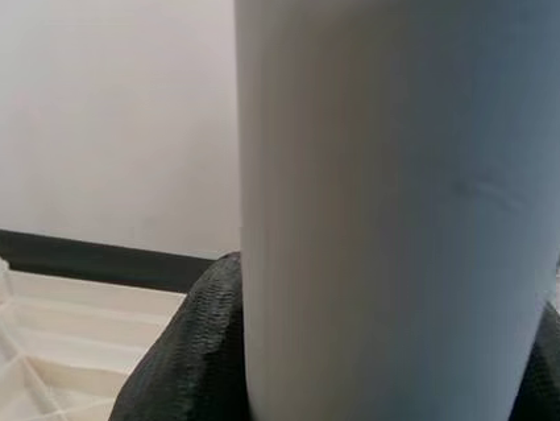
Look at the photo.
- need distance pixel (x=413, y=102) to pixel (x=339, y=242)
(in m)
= 0.017
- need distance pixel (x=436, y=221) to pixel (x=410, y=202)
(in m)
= 0.004
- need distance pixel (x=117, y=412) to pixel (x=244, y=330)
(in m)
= 0.017
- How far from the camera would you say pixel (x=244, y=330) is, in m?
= 0.069
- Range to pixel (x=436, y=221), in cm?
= 5.5
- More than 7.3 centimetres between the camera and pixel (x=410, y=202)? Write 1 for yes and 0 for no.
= 0
